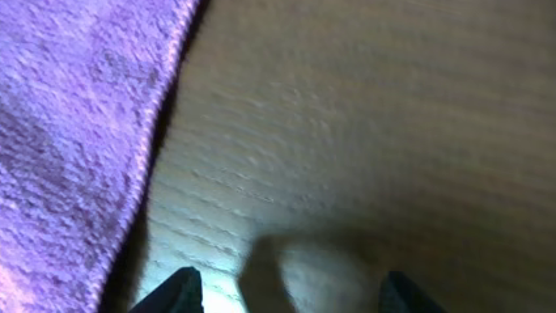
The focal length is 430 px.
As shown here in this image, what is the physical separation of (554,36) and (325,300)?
85mm

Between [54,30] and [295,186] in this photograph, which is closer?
[295,186]

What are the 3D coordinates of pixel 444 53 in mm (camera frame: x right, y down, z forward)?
(42, -26, 105)

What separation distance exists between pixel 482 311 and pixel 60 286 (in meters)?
0.114

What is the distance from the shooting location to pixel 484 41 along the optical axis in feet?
0.336

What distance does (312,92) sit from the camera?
0.370ft

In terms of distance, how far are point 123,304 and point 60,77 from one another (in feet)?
0.233

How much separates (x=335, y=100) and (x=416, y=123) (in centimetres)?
2.1

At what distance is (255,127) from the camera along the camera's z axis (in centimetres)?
11.6

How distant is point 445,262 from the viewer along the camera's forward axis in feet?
0.324

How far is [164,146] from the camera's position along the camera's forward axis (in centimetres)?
12.3

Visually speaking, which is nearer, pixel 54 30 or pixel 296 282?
pixel 296 282

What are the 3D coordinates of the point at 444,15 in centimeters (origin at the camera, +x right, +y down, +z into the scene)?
(4.2, -3.6, 10.6)

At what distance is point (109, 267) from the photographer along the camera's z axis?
0.122 m

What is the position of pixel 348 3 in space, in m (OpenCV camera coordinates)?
(0.019, -0.041, 0.113)

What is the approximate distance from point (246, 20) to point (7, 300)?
0.360ft

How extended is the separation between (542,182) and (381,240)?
0.039 metres

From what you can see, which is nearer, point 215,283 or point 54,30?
point 215,283

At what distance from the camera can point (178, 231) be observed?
4.65 inches

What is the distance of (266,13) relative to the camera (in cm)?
11.9

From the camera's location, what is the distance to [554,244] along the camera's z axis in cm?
9.3
